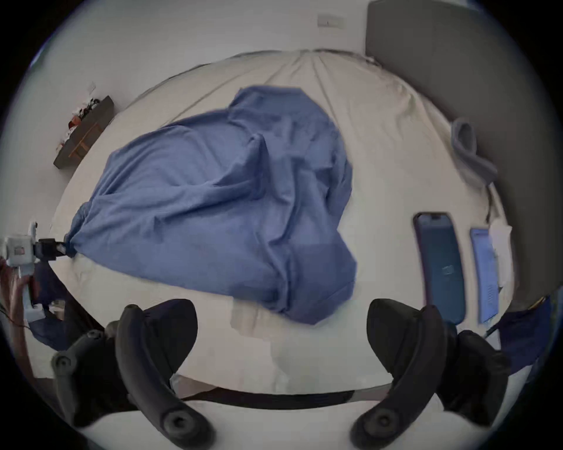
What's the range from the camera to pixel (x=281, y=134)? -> 26.5 cm.
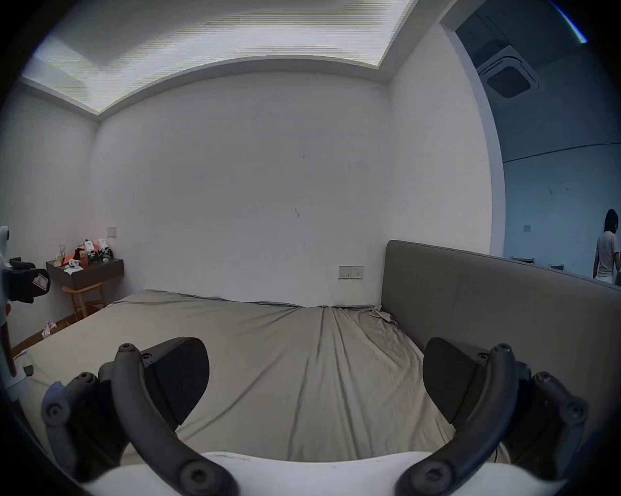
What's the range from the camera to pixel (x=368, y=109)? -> 120.8 cm.
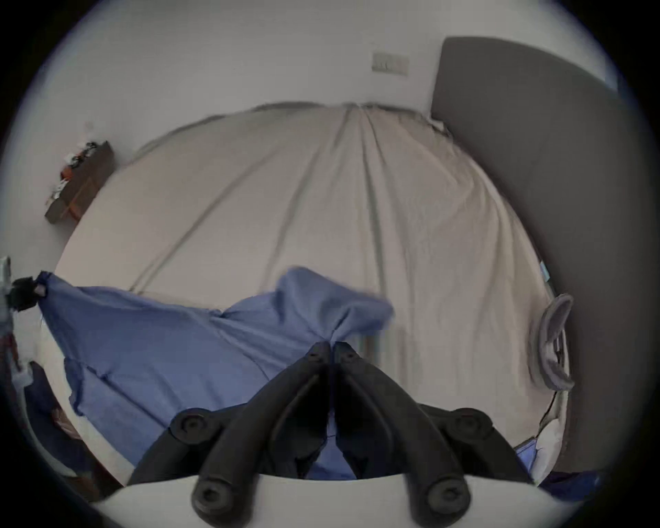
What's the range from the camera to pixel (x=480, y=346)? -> 24.4 cm.
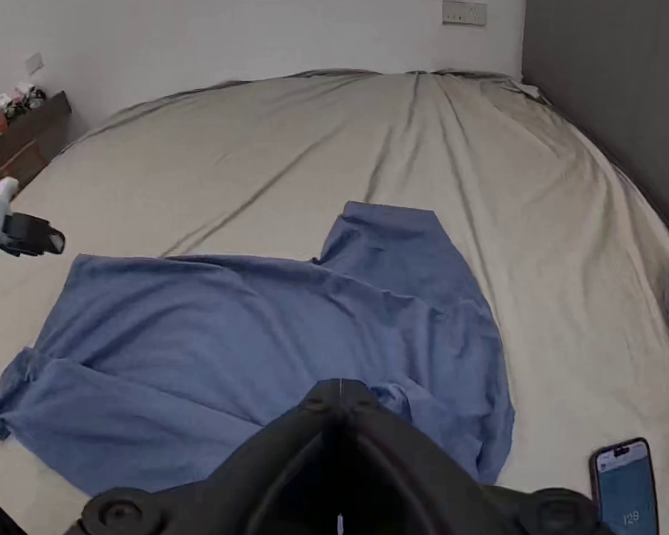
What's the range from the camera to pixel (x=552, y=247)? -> 39.7 cm.
